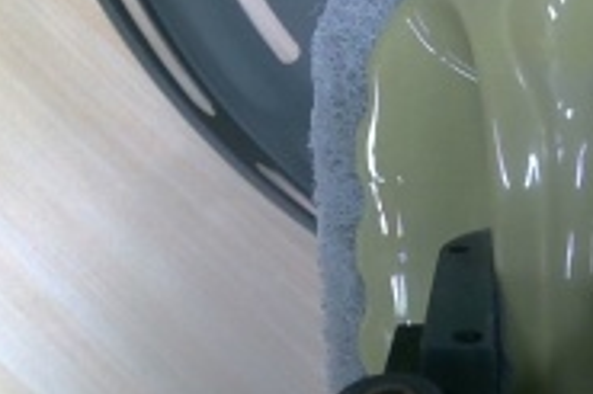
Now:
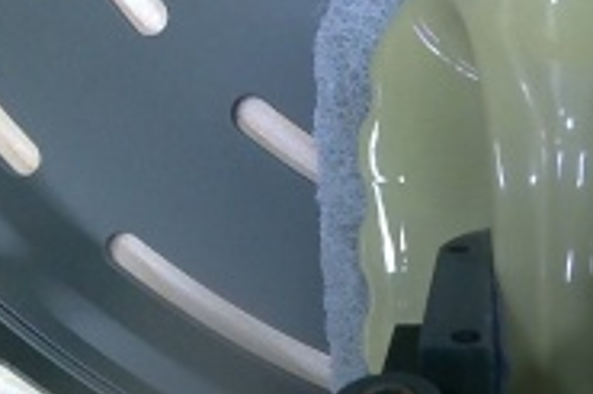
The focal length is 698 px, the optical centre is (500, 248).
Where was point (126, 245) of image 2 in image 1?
hidden
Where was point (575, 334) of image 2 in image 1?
moved
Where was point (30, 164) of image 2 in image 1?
[292, 57]
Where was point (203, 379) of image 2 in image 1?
hidden
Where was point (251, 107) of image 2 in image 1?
hidden
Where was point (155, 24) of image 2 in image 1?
out of view
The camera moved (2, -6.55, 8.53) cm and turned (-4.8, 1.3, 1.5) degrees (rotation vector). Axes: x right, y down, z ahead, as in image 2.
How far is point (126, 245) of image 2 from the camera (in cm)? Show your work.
In image 1: hidden, so can't triangulate
Estimated depth ~ 14.8 cm
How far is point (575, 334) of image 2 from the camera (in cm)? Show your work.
In image 1: it moved, so can't triangulate
Estimated depth ~ 8.9 cm
